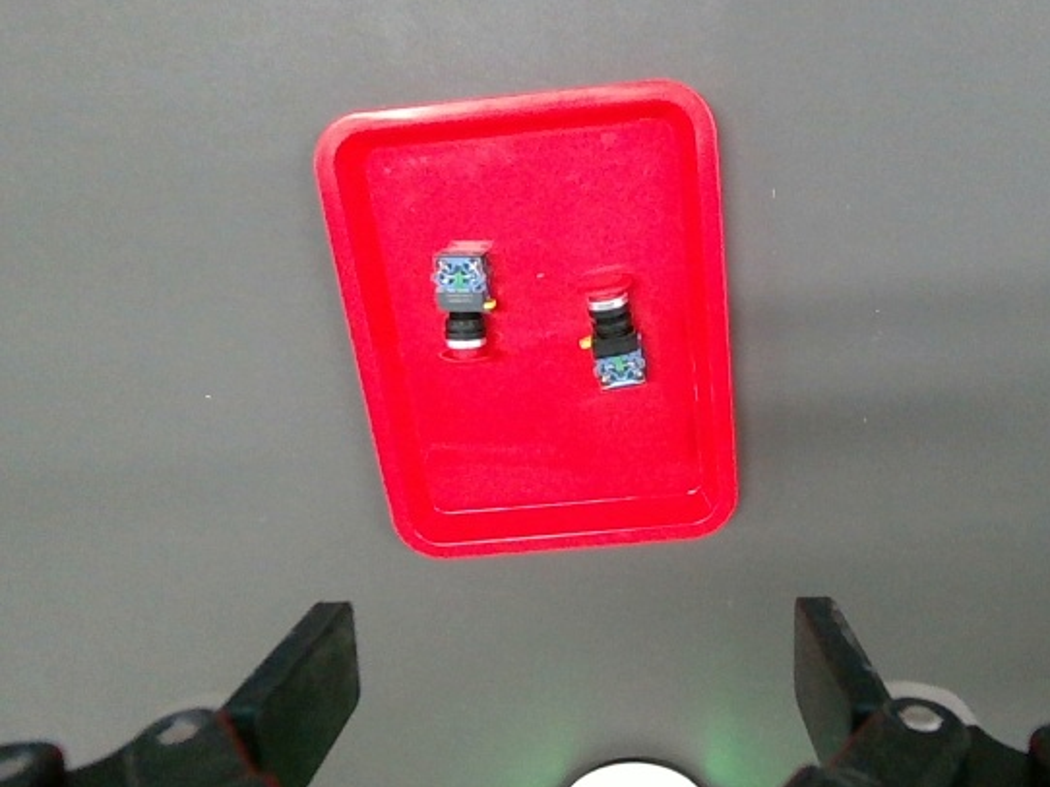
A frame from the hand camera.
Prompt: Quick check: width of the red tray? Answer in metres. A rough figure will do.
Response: 0.27

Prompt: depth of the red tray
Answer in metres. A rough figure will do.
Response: 0.59

